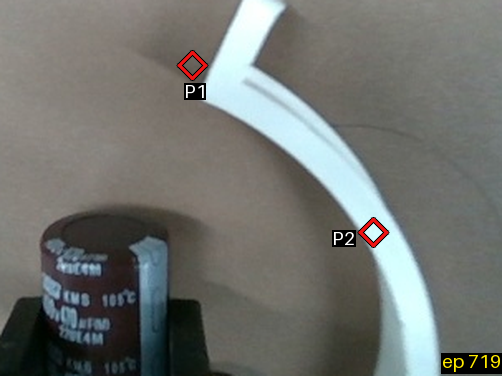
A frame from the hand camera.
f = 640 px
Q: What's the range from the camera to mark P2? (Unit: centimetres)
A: 14.9
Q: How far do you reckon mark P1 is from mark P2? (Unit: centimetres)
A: 5.7
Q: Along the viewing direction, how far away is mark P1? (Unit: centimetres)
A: 15.5
